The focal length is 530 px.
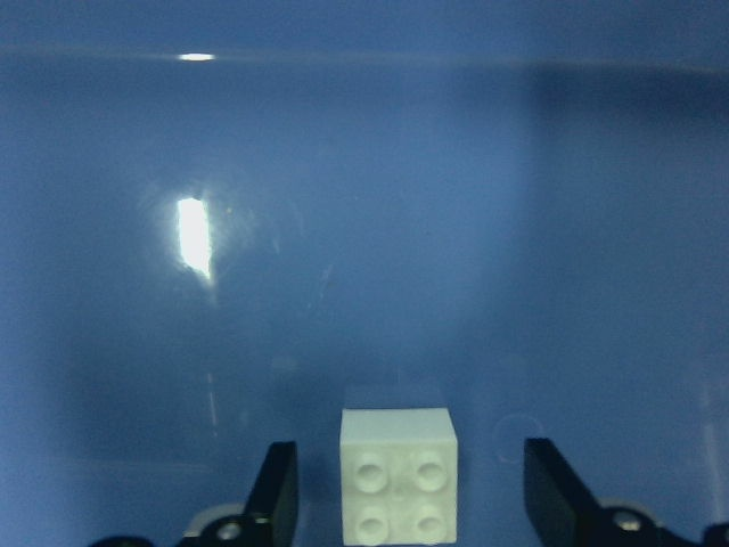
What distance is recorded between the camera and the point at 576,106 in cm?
14.4

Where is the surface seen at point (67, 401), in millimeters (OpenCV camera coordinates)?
(-92, 39, 161)

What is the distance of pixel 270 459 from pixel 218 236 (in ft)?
0.209

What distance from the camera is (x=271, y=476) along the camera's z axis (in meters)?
0.131

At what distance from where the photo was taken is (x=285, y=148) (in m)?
0.146

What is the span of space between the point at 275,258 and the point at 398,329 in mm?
42

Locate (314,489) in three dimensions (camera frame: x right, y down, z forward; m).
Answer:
(-0.017, 0.068, 0.167)

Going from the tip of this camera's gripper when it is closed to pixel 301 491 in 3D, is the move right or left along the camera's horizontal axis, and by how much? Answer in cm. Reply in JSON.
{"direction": "left", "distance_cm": 3.3}

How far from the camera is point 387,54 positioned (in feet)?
0.457

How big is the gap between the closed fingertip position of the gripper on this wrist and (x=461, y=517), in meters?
0.028

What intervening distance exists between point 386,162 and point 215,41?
5.4 centimetres

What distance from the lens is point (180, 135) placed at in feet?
0.478

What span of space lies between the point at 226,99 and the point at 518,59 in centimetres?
7.9

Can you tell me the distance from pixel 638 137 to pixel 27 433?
0.658ft

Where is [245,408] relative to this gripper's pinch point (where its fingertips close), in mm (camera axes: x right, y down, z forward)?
(-50, -17, 1)

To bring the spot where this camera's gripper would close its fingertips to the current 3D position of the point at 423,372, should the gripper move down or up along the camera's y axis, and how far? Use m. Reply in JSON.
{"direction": "up", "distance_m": 0.028}

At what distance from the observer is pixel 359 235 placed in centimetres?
15.1

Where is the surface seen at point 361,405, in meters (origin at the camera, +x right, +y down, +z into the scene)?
(-0.002, 0.040, 0.161)

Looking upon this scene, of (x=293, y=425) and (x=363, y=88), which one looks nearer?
(x=363, y=88)

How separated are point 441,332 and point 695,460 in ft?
0.301

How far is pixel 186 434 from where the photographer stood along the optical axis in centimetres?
16.3

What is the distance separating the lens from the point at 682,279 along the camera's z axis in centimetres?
15.4

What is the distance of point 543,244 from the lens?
152mm
